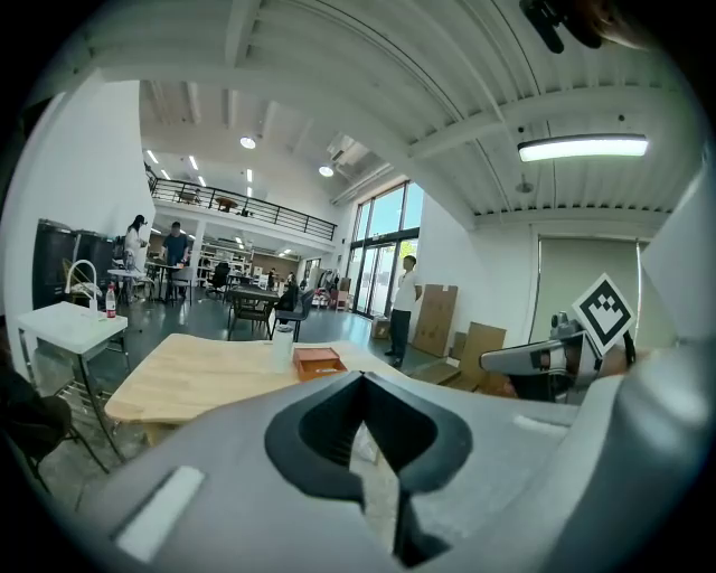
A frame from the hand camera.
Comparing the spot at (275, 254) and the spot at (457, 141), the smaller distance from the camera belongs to the spot at (457, 141).
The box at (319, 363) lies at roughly 88 centimetres from the camera.
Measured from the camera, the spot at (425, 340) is 292 centimetres away.
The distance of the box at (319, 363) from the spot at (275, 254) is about 708 centimetres.
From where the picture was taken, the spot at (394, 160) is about 149 centimetres away.
